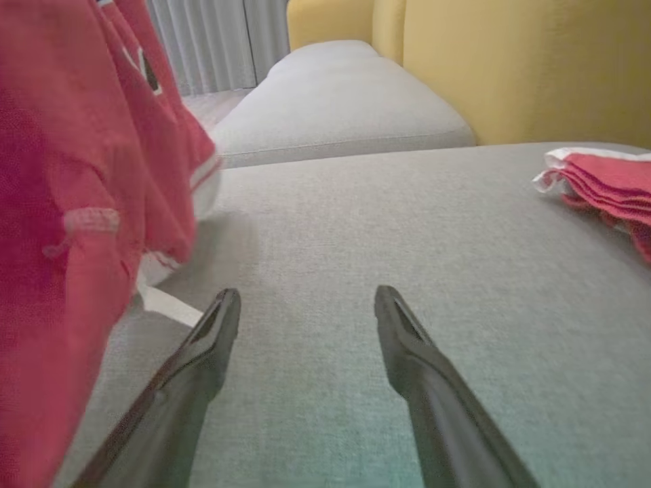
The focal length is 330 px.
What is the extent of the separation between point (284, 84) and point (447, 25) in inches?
18.52

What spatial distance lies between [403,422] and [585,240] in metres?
0.190

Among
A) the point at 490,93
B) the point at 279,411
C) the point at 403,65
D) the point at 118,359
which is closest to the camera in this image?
the point at 279,411

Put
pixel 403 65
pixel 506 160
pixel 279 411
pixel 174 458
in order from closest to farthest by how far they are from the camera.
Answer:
pixel 174 458 → pixel 279 411 → pixel 506 160 → pixel 403 65

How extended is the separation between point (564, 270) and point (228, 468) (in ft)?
0.728

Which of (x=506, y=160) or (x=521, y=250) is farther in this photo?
(x=506, y=160)

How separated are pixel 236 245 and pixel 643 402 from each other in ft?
0.821

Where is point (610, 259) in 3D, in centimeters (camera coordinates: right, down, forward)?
(18.3, 1.0, 22.1)

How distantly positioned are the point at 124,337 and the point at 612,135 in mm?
698

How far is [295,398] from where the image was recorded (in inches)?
6.17

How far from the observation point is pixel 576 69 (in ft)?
1.647

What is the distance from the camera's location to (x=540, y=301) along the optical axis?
0.196 metres

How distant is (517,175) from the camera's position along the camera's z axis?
0.336 m

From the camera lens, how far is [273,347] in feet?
0.591

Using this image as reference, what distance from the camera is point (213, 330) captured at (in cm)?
8.8

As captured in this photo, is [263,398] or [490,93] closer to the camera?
[263,398]

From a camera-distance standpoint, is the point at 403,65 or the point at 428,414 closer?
the point at 428,414

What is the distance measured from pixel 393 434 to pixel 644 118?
649 mm

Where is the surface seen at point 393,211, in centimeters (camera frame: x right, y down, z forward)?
(5.6, -2.6, 28.4)

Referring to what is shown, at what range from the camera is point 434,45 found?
3.286 ft

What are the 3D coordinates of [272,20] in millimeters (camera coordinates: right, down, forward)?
(-518, -2177, 3372)

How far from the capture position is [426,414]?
7.0 cm

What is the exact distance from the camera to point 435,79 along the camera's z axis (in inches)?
38.07
